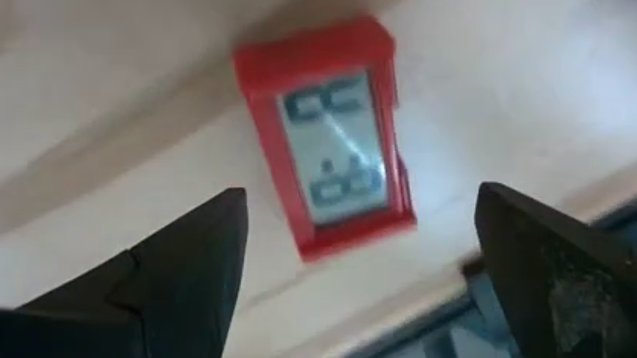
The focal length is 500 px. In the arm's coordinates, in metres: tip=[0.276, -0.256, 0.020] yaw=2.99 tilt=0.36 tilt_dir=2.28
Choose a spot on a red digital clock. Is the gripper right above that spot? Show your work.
Red digital clock: at (317, 75)
Spot straight below the gripper: (340, 150)
Offset right in the picture ≈ -0.006 m
Offset up in the picture ≈ 0.022 m
Picture right, in the arm's axes = (cos(yaw), sin(yaw)) = (cos(2.99), sin(2.99)) = (-0.989, 0.151)
Picture up, in the arm's axes = (-sin(yaw), cos(yaw)) = (-0.151, -0.989)
Move = offset right * picture right + offset up * picture up = -0.006 * (-0.989, 0.151) + 0.022 * (-0.151, -0.989) = (0.003, -0.023) m
Target = tip + move = (0.276, -0.256) + (0.003, -0.023) = (0.279, -0.279) m
Distance to move = sqrt(0.003^2 + (-0.023)^2) = 0.023 m
Lined up (within 0.02 m)? 0.023 >= 0.02, so no
